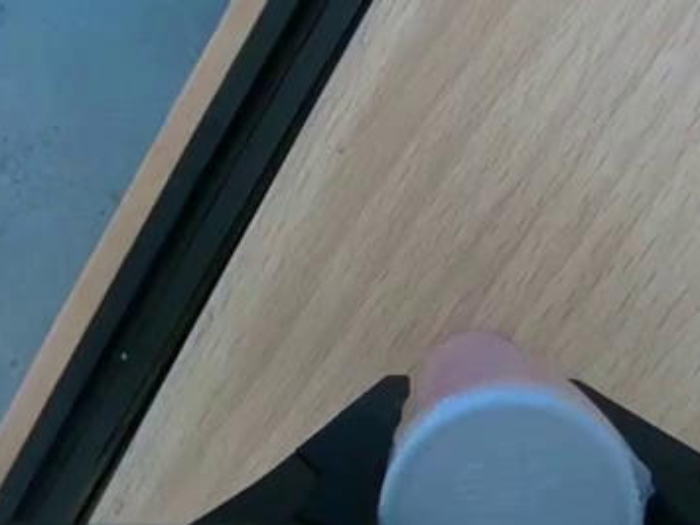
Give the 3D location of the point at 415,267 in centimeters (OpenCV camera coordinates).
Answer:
(1.3, 0.1, 12.4)

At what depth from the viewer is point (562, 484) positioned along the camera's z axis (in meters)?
0.060

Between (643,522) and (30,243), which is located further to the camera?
(30,243)

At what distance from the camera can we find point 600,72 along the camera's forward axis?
11.3 cm

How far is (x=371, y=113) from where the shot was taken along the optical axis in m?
0.124

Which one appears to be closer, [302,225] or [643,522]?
[643,522]

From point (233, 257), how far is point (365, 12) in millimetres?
54

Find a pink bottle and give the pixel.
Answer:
[509,510]

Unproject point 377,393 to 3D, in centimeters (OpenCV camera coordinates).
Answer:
(0.4, 2.0, 9.5)

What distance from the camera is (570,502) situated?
0.060m

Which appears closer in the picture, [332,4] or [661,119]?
[661,119]

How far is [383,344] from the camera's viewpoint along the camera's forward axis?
0.417 ft

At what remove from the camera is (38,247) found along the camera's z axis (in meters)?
0.987

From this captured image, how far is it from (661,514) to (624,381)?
0.058m

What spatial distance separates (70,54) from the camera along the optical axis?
971 mm

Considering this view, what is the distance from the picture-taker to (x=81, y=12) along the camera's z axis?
37.98 inches

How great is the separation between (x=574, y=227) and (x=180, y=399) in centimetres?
8.8

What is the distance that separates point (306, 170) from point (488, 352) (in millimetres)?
55
